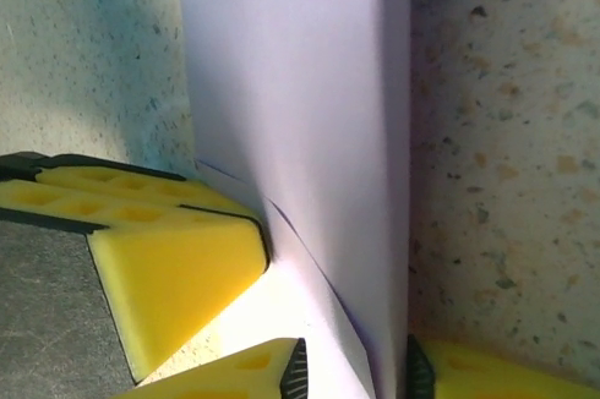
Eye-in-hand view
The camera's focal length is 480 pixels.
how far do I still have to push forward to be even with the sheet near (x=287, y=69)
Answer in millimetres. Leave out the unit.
30
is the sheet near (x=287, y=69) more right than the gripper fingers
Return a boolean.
false
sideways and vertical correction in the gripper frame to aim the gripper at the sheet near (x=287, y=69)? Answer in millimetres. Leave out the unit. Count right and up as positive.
(-14, 50)
